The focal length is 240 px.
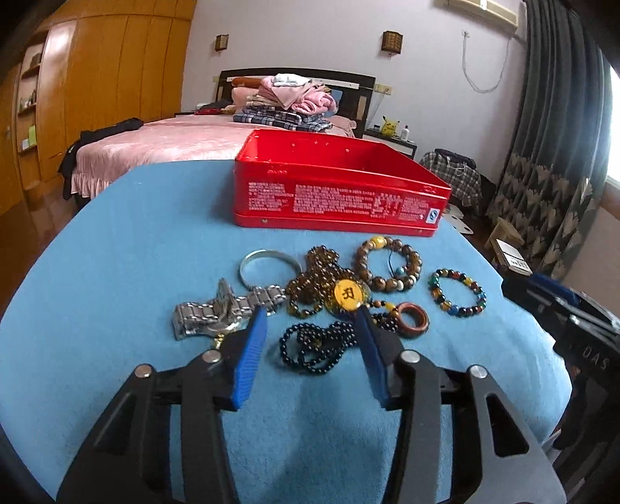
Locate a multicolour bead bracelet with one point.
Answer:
[457, 291]

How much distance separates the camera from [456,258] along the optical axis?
24.8cm

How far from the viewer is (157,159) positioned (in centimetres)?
60.0

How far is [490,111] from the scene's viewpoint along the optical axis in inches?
60.30

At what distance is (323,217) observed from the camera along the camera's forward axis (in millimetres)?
239

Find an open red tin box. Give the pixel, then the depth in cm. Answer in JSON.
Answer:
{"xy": [333, 194], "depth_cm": 22.5}

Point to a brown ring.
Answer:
[413, 320]

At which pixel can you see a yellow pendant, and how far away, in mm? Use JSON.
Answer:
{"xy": [347, 296], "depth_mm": 166}

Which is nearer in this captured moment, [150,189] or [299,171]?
[299,171]

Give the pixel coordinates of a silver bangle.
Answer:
[267, 261]

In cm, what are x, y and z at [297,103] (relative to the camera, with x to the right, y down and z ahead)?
(-8.3, -87.7, 118.5)

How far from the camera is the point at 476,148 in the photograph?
1.80 meters

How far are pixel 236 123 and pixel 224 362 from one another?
5.040 ft

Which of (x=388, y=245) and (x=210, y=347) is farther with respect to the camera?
(x=388, y=245)

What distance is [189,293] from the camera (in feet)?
0.51

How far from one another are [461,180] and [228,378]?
2337mm

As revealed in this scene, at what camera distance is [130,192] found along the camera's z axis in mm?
274

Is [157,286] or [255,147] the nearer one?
[157,286]

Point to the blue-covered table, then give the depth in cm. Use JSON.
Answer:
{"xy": [116, 271], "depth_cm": 15.3}

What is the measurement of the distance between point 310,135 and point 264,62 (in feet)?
8.90

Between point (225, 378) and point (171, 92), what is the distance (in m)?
3.98

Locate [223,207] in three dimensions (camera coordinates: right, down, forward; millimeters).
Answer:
(-104, -55, 263)

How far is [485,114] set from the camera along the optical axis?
5.163 ft
